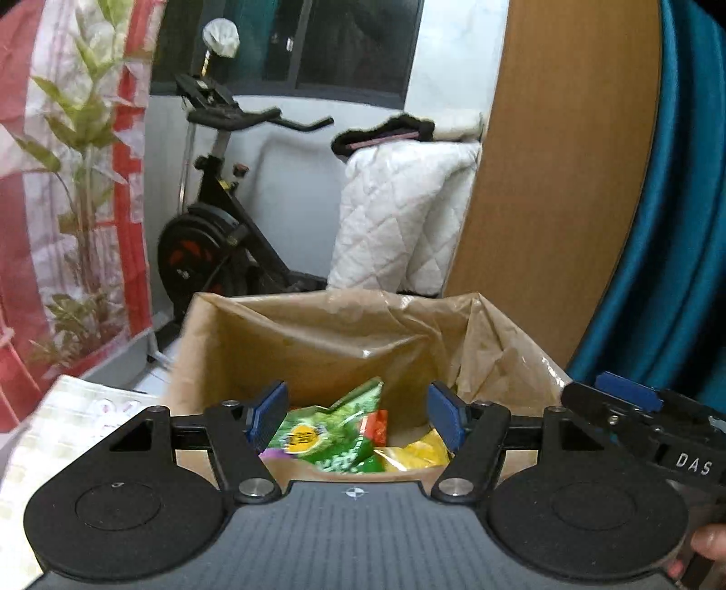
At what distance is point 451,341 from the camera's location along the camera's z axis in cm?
38.1

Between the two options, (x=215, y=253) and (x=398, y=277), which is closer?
(x=398, y=277)

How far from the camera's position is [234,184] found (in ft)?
3.423

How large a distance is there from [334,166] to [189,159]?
68.0 cm

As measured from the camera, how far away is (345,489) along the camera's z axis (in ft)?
0.201

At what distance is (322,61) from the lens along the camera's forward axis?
3.802 feet

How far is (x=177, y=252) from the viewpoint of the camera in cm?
118.4

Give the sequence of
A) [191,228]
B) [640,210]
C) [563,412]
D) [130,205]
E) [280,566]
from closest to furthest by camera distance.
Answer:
[280,566]
[563,412]
[640,210]
[130,205]
[191,228]

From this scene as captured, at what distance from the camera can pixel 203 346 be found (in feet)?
0.760

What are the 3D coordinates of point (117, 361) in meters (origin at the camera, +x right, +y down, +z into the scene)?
(-0.796, 0.187, 0.912)

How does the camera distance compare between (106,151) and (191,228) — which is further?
(191,228)

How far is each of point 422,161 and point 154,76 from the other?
129.9cm

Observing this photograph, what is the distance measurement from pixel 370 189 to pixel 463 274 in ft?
1.026

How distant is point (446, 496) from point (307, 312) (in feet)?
0.918

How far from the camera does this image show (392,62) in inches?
42.65

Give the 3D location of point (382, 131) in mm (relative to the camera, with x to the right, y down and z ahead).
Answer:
(70, -483, 861)

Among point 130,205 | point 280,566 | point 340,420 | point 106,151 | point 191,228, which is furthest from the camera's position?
point 191,228

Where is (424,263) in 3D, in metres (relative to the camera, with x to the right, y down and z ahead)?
(0.161, -0.100, 0.802)

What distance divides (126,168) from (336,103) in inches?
29.99

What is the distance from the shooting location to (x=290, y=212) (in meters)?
1.317

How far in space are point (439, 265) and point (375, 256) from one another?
0.159 meters

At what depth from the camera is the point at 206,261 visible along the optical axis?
1.146m

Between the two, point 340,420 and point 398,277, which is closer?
point 340,420
